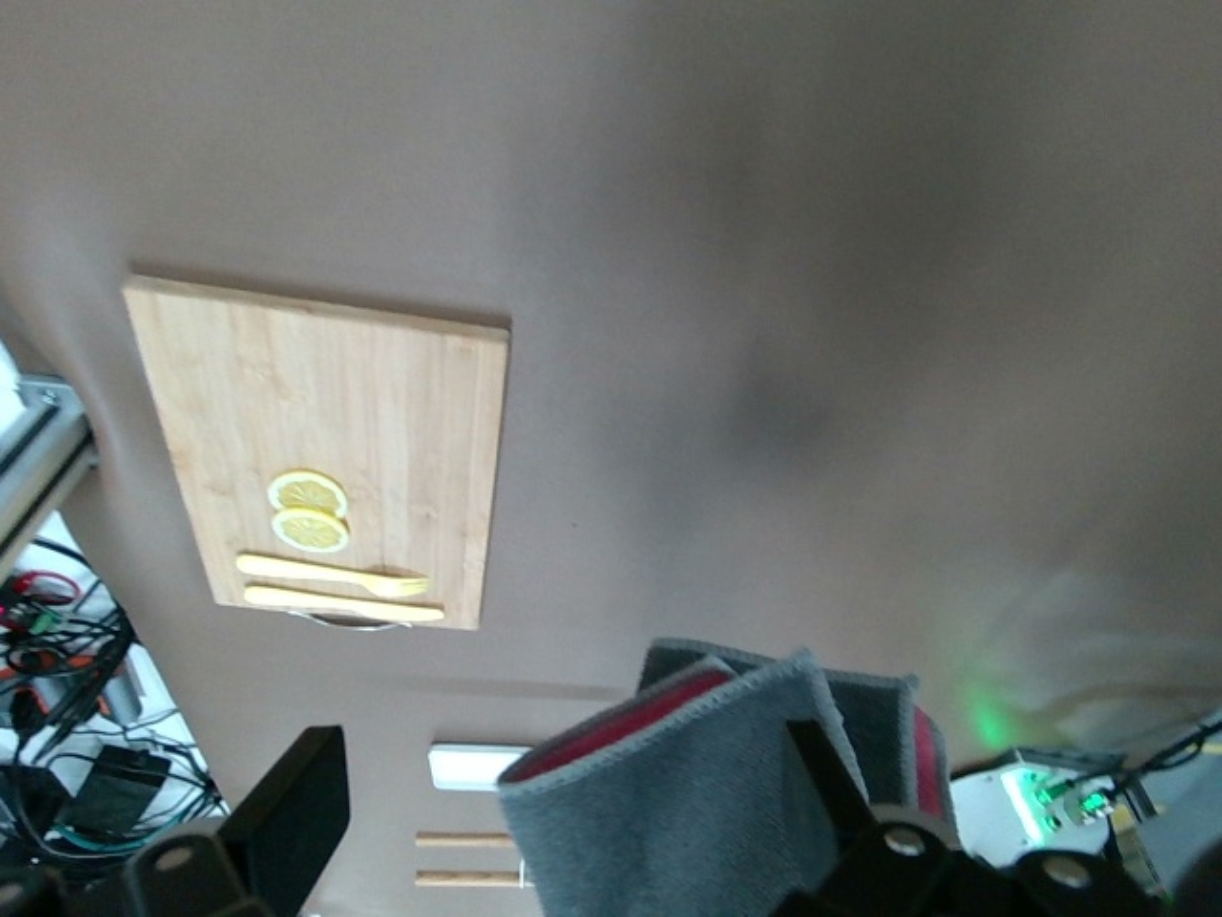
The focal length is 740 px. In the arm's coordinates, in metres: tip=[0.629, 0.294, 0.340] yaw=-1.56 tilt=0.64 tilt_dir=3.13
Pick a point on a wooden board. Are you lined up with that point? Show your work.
Wooden board: at (384, 402)
Going straight down, the gripper lands at: (599, 150)
Gap right in the image ≈ -0.152 m
Gap up in the image ≈ -0.165 m
Image right, in the arm's axes = (cos(yaw), sin(yaw)) = (cos(-1.56), sin(-1.56)) = (0.011, -1.000)
Image up, in the arm's axes = (-sin(yaw), cos(yaw)) = (1.000, 0.011)
Move = gap right · image right + gap up · image up = -0.152 · (0.011, -1.000) + (-0.165) · (1.000, 0.011) = (-0.167, 0.150) m
Target = tip + move = (0.629, 0.294) + (-0.167, 0.150) = (0.462, 0.444) m
Distance to move = √((-0.167)² + 0.150²) = 0.224 m
Lined up (within 0.02 m)? 0.224 ≥ 0.02, so no
